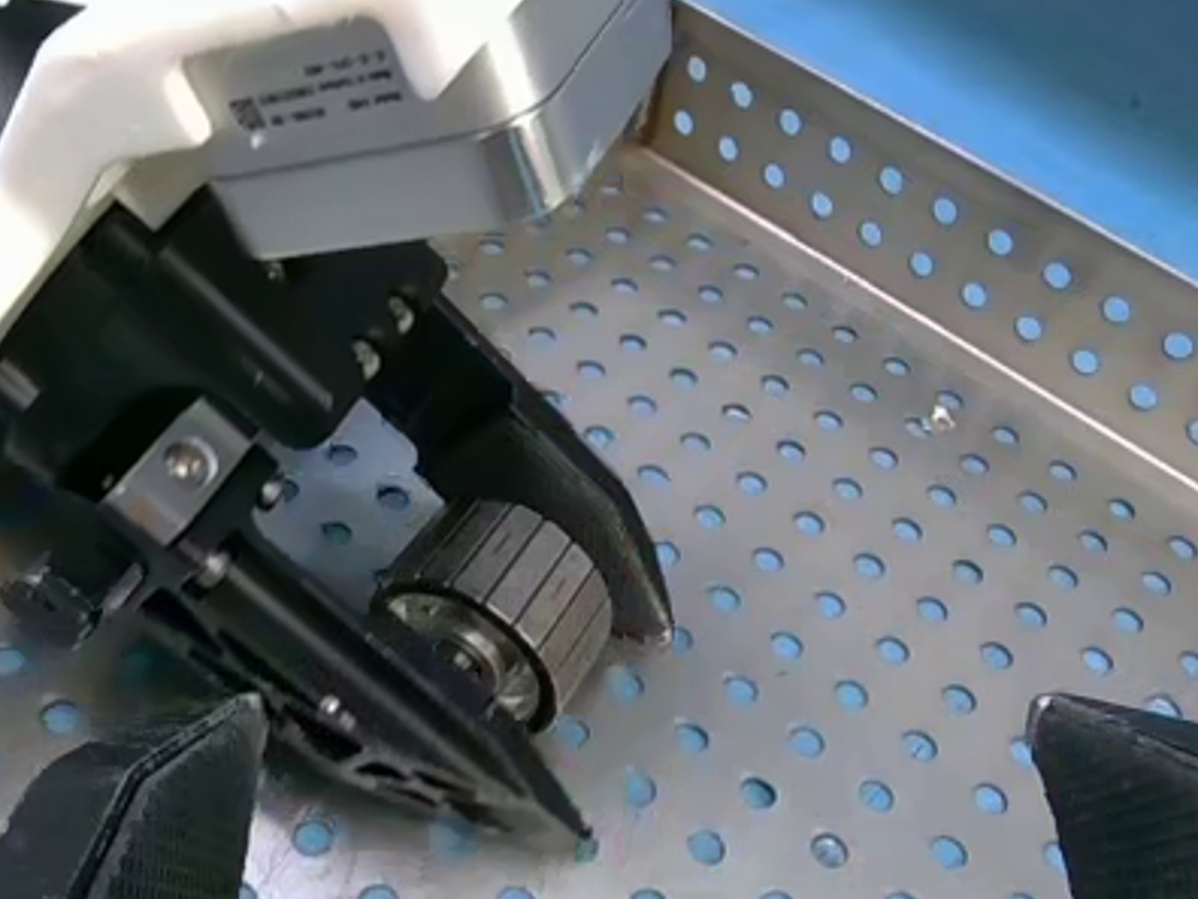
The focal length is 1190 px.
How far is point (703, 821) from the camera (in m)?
0.197
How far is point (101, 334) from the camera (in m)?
0.136
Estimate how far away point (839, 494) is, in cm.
25.1
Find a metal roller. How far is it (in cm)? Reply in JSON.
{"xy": [497, 585], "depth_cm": 18.3}
